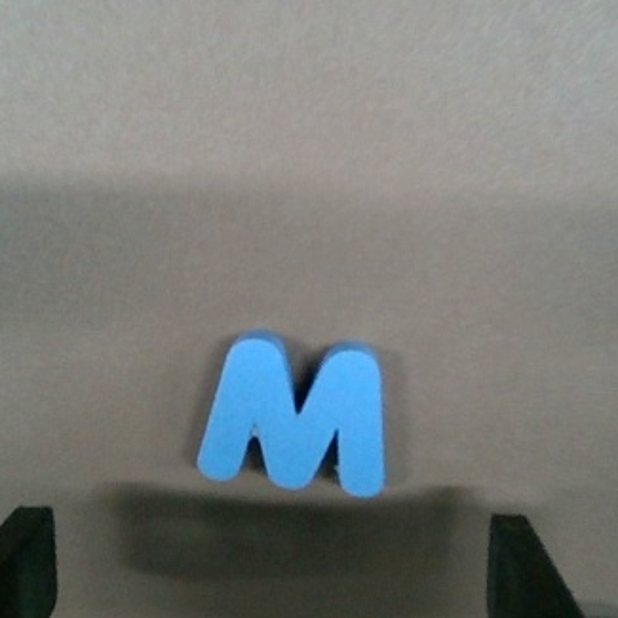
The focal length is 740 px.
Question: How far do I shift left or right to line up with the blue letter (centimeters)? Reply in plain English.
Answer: 0.3 cm to the left to line up with the blue letter.

